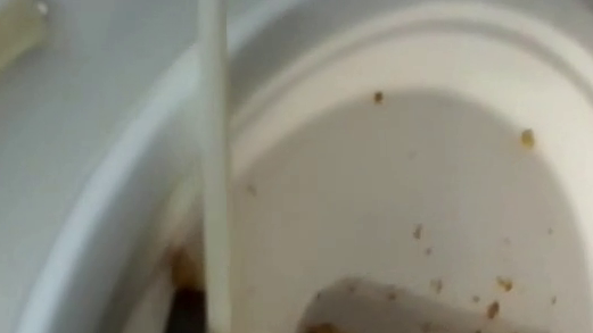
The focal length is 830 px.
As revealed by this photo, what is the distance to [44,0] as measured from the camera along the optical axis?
14.0 centimetres

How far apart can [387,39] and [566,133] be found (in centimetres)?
7.5

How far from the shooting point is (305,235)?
17.7 cm

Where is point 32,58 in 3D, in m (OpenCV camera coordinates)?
(-0.044, -0.018, 0.139)

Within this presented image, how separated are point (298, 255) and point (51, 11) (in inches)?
2.79

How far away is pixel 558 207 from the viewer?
23.3cm

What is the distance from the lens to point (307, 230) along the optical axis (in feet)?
0.582

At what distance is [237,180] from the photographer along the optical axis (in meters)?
0.164

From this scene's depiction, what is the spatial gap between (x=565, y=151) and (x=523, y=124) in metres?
0.017

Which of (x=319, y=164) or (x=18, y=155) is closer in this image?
(x=18, y=155)

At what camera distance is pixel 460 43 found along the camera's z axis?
188 millimetres

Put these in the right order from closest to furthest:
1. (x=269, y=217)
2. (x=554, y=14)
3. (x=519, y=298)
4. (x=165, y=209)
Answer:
(x=165, y=209), (x=269, y=217), (x=554, y=14), (x=519, y=298)

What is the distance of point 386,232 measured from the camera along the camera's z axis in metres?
0.192

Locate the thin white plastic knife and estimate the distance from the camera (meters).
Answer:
(214, 183), 0.139 meters

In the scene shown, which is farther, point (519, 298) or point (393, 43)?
point (519, 298)

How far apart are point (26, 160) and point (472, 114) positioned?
11.1cm

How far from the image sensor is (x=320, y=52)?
6.19 inches

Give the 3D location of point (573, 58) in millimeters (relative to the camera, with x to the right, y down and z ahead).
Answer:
(65, -25, 206)
